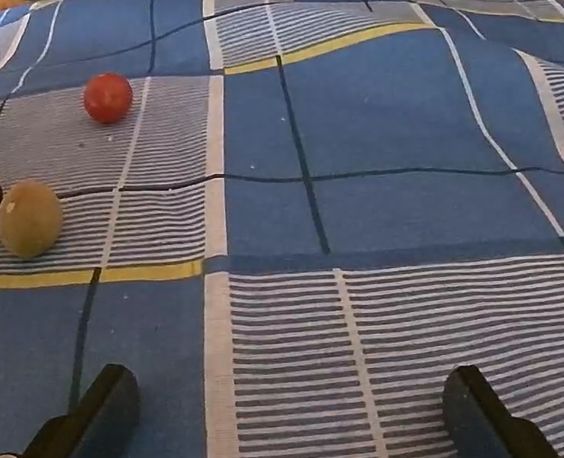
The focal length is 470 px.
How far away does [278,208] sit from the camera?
0.568 ft

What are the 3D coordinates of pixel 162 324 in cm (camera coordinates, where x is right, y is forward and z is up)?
(-3.6, 13.4, -2.8)

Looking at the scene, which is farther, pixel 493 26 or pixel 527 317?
pixel 493 26

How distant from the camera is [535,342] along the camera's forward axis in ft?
0.414

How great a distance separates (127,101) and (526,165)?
0.197 meters

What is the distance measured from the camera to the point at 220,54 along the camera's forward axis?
10.78 inches

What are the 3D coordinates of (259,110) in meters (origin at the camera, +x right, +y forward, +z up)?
(-0.011, 0.229, 0.059)

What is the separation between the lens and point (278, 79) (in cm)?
25.3

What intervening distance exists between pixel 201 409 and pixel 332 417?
0.033m

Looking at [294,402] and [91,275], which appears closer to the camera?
[294,402]

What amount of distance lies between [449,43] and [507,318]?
165 mm

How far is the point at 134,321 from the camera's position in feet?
0.441

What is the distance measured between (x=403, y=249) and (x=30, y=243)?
0.129 meters

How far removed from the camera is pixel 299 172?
0.190 meters

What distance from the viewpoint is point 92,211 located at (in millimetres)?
174

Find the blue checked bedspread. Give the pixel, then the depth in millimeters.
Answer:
[453, 167], 194 millimeters

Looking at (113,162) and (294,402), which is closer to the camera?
(294,402)

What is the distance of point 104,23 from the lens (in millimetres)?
307
